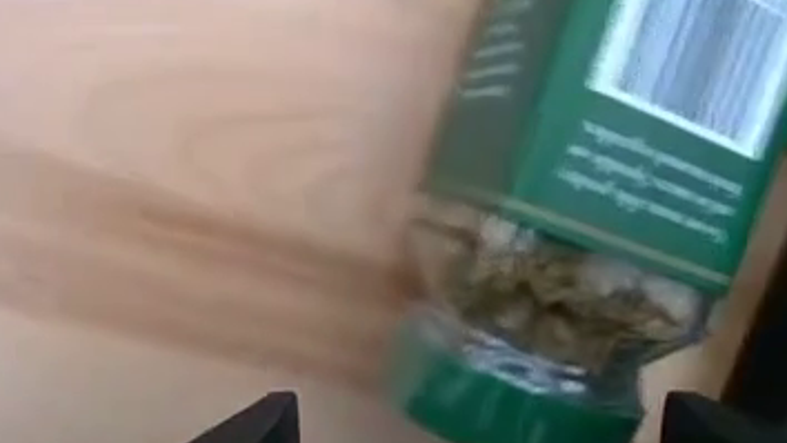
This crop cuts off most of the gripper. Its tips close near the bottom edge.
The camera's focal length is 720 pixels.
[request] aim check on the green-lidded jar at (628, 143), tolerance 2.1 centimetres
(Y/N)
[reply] N.
